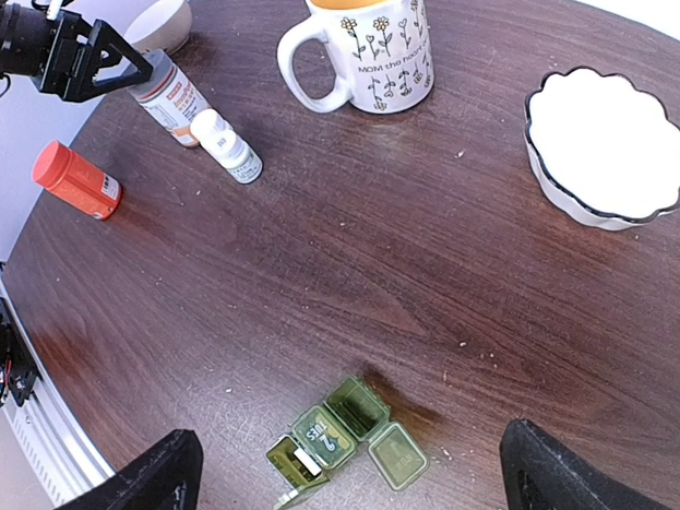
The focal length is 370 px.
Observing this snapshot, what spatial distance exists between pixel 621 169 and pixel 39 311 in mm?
647

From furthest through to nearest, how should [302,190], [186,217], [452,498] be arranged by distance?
1. [186,217]
2. [302,190]
3. [452,498]

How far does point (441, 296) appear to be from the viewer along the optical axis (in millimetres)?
253

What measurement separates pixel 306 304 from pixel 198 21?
20.63 inches

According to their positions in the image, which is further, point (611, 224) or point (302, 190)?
point (302, 190)

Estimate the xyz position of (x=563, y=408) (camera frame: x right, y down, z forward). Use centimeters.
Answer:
(14.9, 10.3, 20.2)

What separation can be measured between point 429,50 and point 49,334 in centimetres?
52.5

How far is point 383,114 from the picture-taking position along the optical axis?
0.321 meters

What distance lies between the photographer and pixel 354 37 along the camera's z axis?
9.20 inches

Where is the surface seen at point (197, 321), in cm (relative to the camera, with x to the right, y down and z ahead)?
(-12.4, 5.8, 30.3)

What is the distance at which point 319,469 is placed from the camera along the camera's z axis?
0.214 m

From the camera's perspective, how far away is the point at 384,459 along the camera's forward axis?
0.659 feet

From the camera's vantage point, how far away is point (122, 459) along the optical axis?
0.910ft

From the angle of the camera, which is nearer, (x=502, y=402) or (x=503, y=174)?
(x=502, y=402)

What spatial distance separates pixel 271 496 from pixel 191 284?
193 millimetres

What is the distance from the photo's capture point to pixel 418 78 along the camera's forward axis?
0.282 m

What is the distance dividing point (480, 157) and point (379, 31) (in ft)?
0.422

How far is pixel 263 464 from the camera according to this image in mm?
246

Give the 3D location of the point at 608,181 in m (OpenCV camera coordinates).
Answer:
(0.185, -0.050, 0.205)

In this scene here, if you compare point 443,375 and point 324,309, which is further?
point 324,309

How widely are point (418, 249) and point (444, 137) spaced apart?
104 millimetres

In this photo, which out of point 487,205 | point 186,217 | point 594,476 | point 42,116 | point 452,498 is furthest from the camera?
point 42,116

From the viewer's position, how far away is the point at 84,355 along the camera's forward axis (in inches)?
13.02
